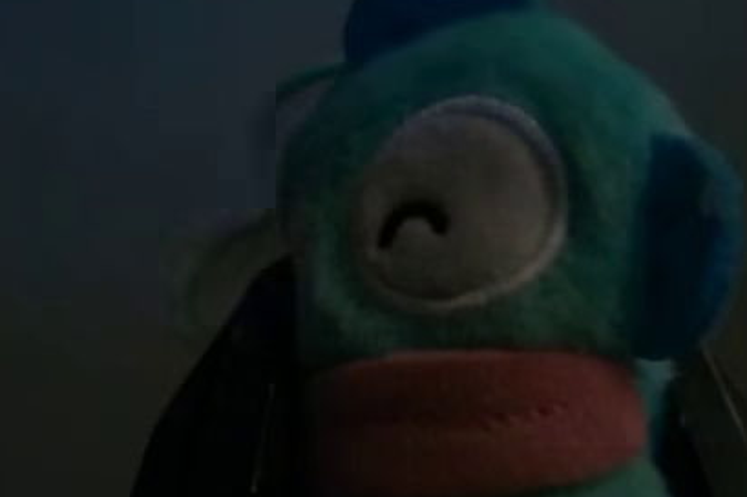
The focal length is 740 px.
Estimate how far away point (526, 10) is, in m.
0.09
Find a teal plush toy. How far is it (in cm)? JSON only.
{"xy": [508, 220], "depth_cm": 7.4}
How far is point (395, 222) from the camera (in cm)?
7.9
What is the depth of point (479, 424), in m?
0.07
